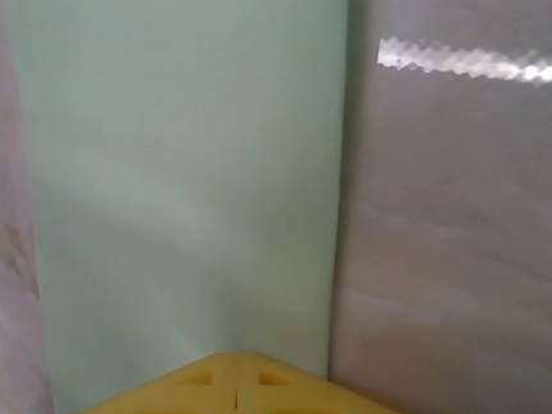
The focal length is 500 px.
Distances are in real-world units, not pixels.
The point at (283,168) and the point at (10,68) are 3.4 inches apart.
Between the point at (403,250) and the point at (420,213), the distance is 0.2 inches.
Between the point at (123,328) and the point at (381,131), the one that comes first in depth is the point at (381,131).
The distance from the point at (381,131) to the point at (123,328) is 3.1 inches.
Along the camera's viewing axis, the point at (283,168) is 3.0 inches out.
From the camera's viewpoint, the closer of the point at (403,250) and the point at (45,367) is the point at (403,250).
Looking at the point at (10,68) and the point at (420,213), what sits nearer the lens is the point at (420,213).
